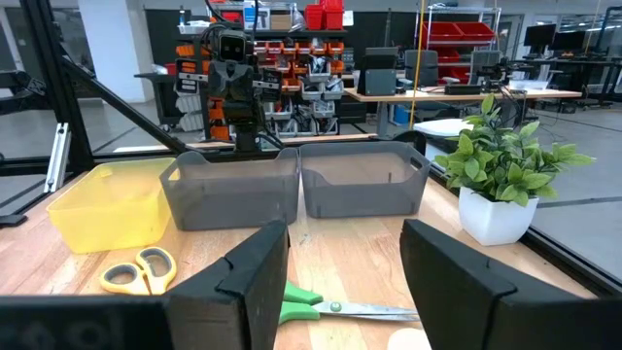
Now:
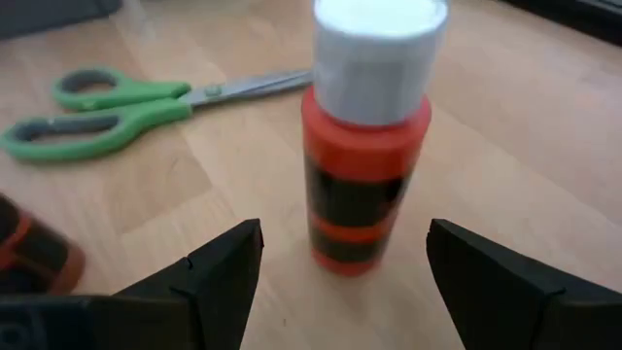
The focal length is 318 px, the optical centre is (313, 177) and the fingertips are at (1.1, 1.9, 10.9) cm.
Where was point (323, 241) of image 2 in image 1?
out of view
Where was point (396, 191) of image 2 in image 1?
out of view
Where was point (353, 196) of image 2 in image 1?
out of view
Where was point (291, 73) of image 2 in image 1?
[389, 308]
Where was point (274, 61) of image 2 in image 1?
[381, 293]
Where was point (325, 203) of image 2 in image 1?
out of view
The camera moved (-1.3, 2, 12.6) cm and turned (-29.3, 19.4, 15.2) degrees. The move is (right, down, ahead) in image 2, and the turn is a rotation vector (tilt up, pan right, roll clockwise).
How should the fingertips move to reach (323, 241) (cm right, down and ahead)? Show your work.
Same point in image 1: out of view, so can't triangulate
Depth ~ 11.7 cm
Right of the camera = (x - centre x) * depth / focal length = (323 - 313) * 11.7 / 318 = 0.4 cm
Down from the camera = (y - centre y) * depth / focal length = (241 - 177) * 11.7 / 318 = 2.4 cm
From the fingertips = (right, down, depth) - fingertips = (0.4, 2.4, 11.7) - (1.1, 1.9, 10.9) = (-0.7, 0.5, 0.8) cm
Between the fingers? maybe
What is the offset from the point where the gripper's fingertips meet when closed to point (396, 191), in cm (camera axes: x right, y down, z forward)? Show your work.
Same point in image 1: out of view, so can't triangulate
Depth ~ 9.1 cm
Right of the camera = (x - centre x) * depth / focal length = (396 - 313) * 9.1 / 318 = 2.4 cm
Down from the camera = (y - centre y) * depth / focal length = (191 - 177) * 9.1 / 318 = 0.4 cm
From the fingertips = (right, down, depth) - fingertips = (2.4, 0.4, 9.1) - (1.1, 1.9, 10.9) = (1.3, -1.5, -1.8) cm
Between the fingers? no
